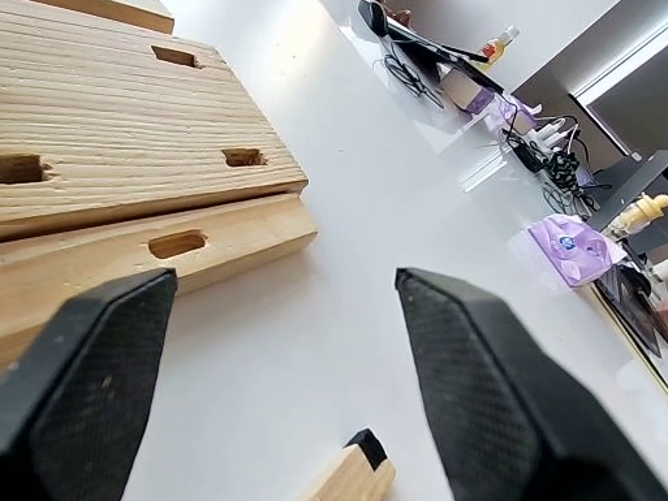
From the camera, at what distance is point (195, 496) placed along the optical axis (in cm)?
14.0

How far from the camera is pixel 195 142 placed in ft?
0.703

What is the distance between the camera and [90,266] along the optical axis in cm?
13.7

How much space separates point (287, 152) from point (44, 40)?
145 mm

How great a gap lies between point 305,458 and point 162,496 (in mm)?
66

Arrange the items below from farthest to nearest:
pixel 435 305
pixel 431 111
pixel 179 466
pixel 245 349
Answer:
pixel 431 111 > pixel 245 349 > pixel 179 466 > pixel 435 305

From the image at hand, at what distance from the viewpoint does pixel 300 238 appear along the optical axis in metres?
0.235

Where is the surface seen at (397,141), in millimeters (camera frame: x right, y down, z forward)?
(82, -143, 529)

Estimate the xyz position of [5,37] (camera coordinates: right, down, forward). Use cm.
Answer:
(-14.8, -9.7, 16.7)

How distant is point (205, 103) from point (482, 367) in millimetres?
234

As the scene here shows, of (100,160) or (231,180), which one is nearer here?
(100,160)

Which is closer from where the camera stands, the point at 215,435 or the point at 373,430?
the point at 215,435

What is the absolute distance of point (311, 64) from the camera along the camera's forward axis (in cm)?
48.4

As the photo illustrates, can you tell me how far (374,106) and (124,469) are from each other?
1.790 ft

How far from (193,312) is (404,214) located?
0.271m

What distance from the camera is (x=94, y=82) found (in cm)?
18.8

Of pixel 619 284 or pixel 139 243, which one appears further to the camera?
pixel 619 284

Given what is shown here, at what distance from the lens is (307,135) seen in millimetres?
368

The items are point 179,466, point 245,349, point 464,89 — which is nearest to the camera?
point 179,466

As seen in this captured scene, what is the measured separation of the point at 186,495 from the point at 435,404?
0.108 m

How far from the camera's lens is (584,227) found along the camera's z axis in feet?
2.251

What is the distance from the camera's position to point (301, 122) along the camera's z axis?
37.4 cm

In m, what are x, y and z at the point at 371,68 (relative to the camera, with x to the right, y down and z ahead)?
(0.061, -0.299, 0.661)
